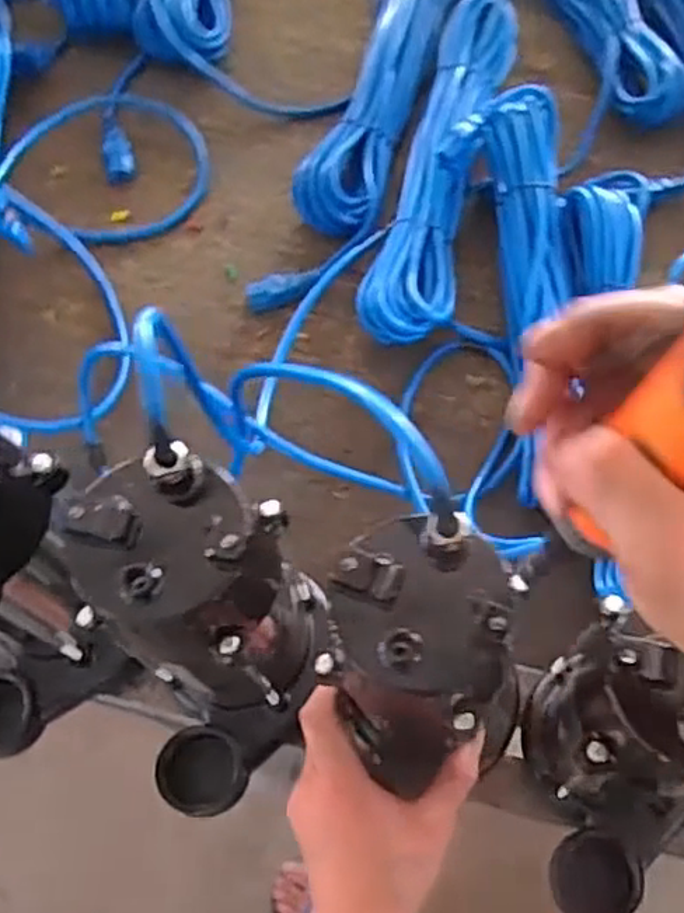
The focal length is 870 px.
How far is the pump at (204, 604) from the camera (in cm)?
47.8
